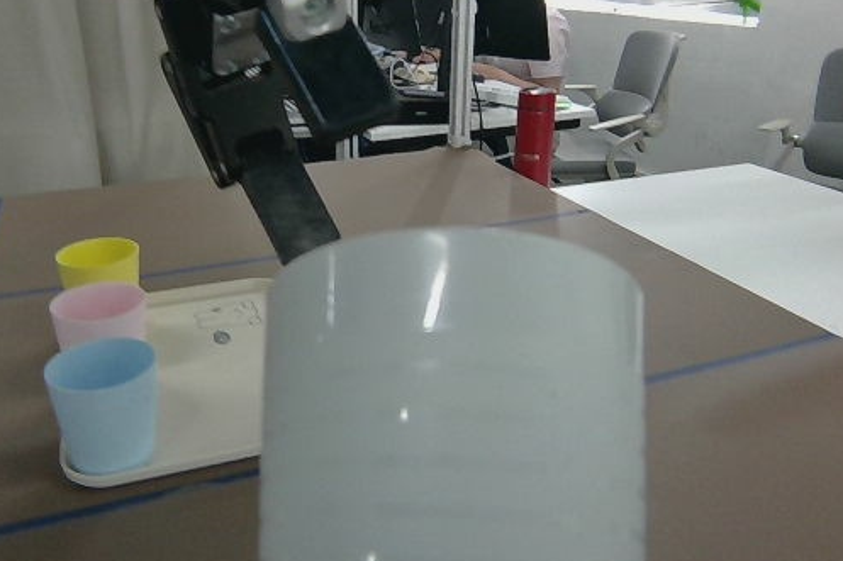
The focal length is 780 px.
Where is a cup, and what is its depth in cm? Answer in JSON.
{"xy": [122, 441], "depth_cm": 55.7}
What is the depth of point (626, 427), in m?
0.131
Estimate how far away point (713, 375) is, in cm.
69.1
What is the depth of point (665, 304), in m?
0.828
